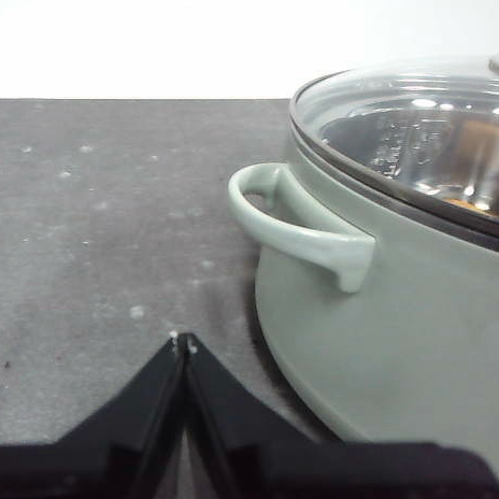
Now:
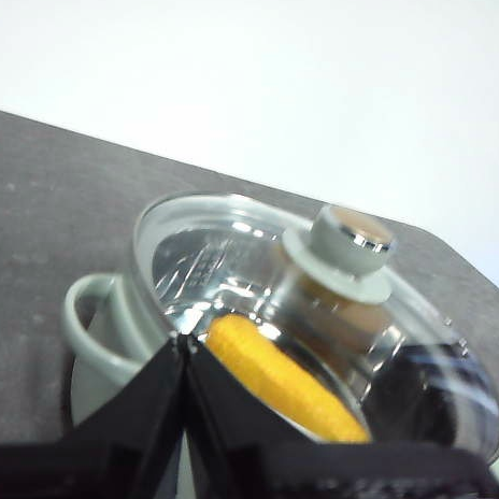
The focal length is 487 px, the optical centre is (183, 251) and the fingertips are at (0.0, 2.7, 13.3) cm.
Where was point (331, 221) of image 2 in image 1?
out of view
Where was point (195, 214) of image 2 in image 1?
[360, 98]
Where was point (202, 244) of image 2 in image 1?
[378, 134]
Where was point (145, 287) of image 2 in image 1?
[325, 152]
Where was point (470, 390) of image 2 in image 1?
out of view
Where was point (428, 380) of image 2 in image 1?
out of view
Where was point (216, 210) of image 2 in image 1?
[385, 89]
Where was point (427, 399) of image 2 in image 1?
out of view
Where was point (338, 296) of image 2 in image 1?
out of view
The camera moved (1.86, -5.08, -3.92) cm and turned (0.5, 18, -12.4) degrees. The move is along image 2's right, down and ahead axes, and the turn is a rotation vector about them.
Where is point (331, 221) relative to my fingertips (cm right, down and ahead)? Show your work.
Match in image 1: out of view, so can't triangulate
Depth by eye ≈ 27.2 cm
Right of the camera = (x - centre x) * depth / focal length = (331 - 183) * 27.2 / 487 = 8.3 cm
Down from the camera = (y - centre y) * depth / focal length = (221 - 251) * 27.2 / 487 = -1.7 cm
Offset = (right, down, depth) - fingertips = (8.3, -1.7, 27.2) - (0.0, 2.7, 13.3) = (8.3, -4.4, 13.9) cm
Is that point where the fingertips would close? no
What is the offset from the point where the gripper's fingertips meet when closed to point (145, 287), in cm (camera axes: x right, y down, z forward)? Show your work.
Match in image 1: (325, 152)
Lens distortion: small
Without the rotation = (325, 152) rotated by (-0.5, -18, 12.4) degrees = (186, 176)
Disparity in y = 176 - 287 = -111 px
Pixels from centre = 176 - 251 = -75 px
Depth = (focal length * move down - pixels from centre * move ahead) / disparity = (487 * (-5.08) - (-75) * (-3.92)) / (-111) = (-2473.96 - 294) / (-111) = -2767.96 / (-111) = 24.9 cm
Right of the camera = (x - centre x) * depth / focal length = (145 - 183) * 24.9 / 487 = -1.9 cm
Down from the camera = (y - centre y) * depth / focal length = (287 - 251) * 24.9 / 487 = 1.8 cm
Offset = (right, down, depth) - fingertips = (-1.9, 1.8, 24.9) - (0.0, 2.7, 13.3) = (-1.9, -0.9, 11.6) cm
Is that point where the fingertips would close? no
